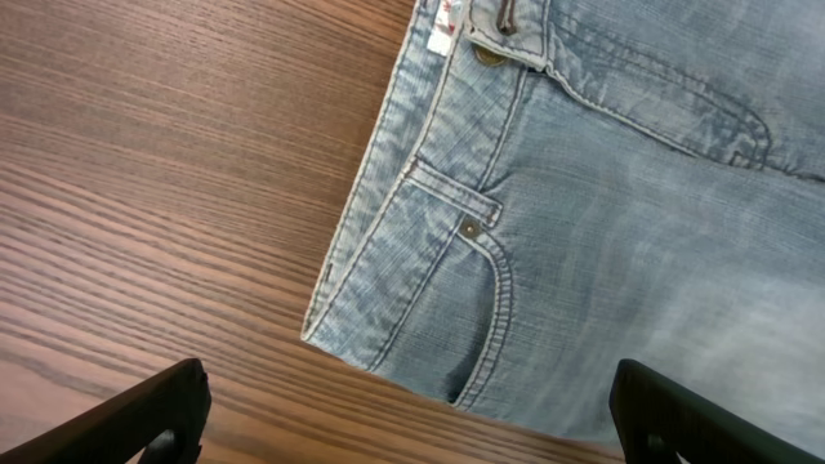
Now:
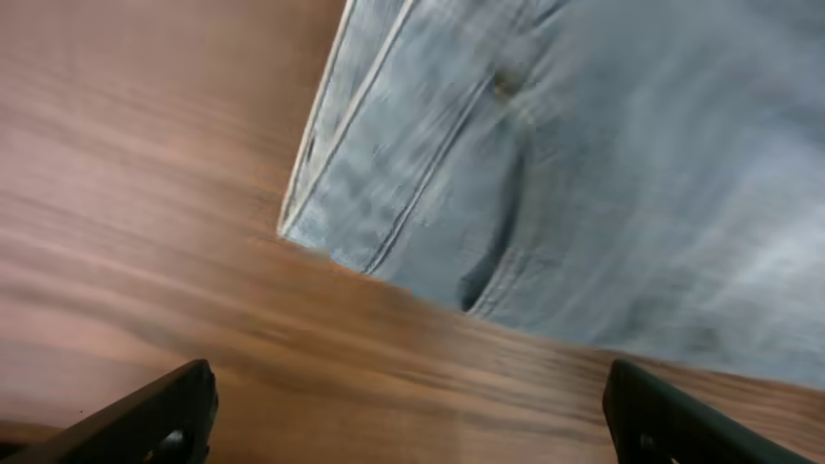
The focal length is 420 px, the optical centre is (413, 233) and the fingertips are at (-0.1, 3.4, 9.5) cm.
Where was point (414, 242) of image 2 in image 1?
[407, 345]
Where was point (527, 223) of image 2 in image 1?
[498, 328]
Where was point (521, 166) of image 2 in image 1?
[490, 284]
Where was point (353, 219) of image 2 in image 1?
[360, 327]
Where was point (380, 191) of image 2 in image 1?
[381, 306]
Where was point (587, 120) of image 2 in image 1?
[537, 250]
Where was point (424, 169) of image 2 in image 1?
[415, 289]
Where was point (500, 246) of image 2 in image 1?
[478, 347]
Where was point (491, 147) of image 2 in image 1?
[467, 270]
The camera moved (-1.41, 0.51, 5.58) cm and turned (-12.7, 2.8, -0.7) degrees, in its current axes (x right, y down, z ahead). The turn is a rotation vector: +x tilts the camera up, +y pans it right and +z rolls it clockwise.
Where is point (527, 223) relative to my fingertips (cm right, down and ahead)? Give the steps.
Match in image 1: (498, 328)
Lens distortion: small
With the camera's turn undone = (498, 328) rotated by (12.7, -2.8, 0.7) degrees = (474, 234)
Shift in x = 474 - 527 = -53 px
Pixels from centre = 474 - 413 = 61 px
Depth = (focal length * move right - pixels from centre * move ahead) / shift = (420 * (-1.41) - 61 * 5.58) / (-53) = (-592.2 - 340.38) / (-53) = -932.58 / (-53) = 17.6 cm
Right of the camera = (x - centre x) * depth / focal length = (527 - 413) * 17.6 / 420 = 4.8 cm
Down from the camera = (y - centre y) * depth / focal length = (223 - 233) * 17.6 / 420 = -0.4 cm
From the fingertips = (right, down, depth) - fingertips = (4.8, -0.4, 17.6) - (-0.1, 3.4, 9.5) = (4.9, -3.8, 8.1) cm
Would closing now pinch that exact spot? no
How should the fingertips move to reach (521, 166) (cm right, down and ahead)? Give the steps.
Match in image 1: (490, 284)
Lens distortion: small
With the camera's turn undone = (490, 284) rotated by (12.7, -2.8, 0.7) degrees = (469, 191)
Shift in x = 469 - 521 = -52 px
Pixels from centre = 469 - 413 = 56 px
Depth = (focal length * move right - pixels from centre * move ahead) / shift = (420 * (-1.41) - 56 * 5.58) / (-52) = (-592.2 - 312.48) / (-52) = -904.68 / (-52) = 17.4 cm
Right of the camera = (x - centre x) * depth / focal length = (521 - 413) * 17.4 / 420 = 4.5 cm
Down from the camera = (y - centre y) * depth / focal length = (166 - 233) * 17.4 / 420 = -2.8 cm
From the fingertips = (right, down, depth) - fingertips = (4.5, -2.8, 17.4) - (-0.1, 3.4, 9.5) = (4.6, -6.2, 7.9) cm
Would closing now pinch that exact spot? no
